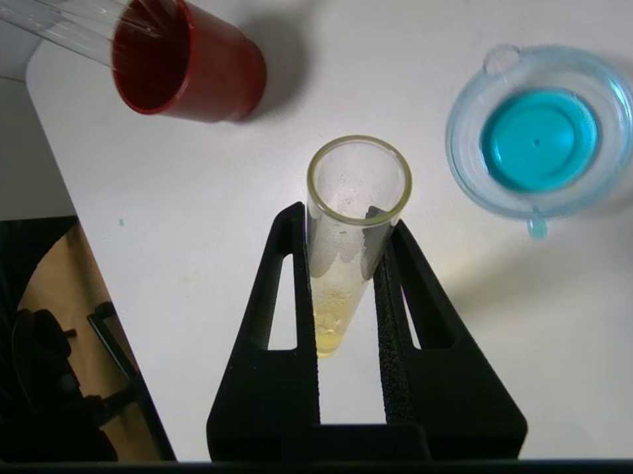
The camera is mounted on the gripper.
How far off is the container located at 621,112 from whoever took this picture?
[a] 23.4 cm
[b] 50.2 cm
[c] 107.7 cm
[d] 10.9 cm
a
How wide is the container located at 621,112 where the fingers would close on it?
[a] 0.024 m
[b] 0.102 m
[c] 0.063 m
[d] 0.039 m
b
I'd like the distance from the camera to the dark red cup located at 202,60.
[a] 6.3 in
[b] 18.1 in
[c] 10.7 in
c
